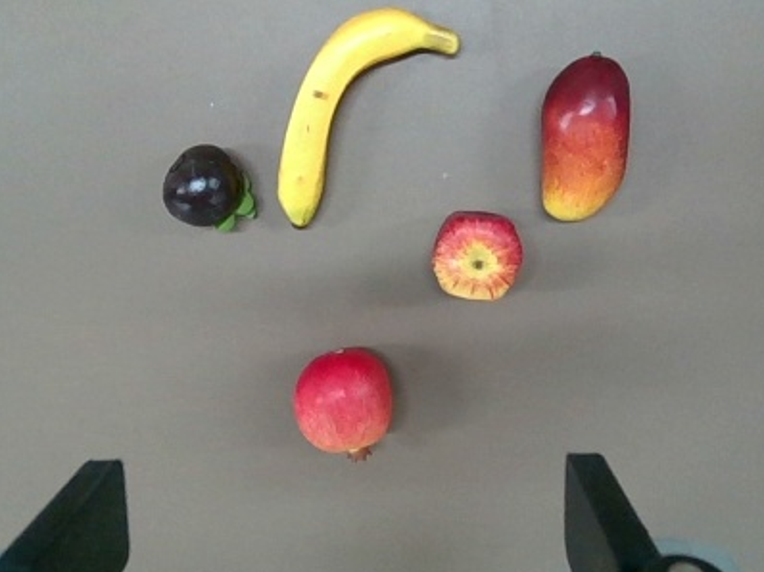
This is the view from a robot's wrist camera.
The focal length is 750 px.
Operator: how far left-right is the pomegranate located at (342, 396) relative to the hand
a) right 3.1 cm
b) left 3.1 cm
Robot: b) left 3.1 cm
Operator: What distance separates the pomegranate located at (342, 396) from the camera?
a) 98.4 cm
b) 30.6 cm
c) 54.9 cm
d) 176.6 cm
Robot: c) 54.9 cm
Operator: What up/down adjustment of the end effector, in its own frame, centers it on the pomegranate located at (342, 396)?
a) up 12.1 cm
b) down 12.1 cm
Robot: b) down 12.1 cm
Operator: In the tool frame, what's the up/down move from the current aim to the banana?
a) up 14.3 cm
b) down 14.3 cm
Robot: a) up 14.3 cm
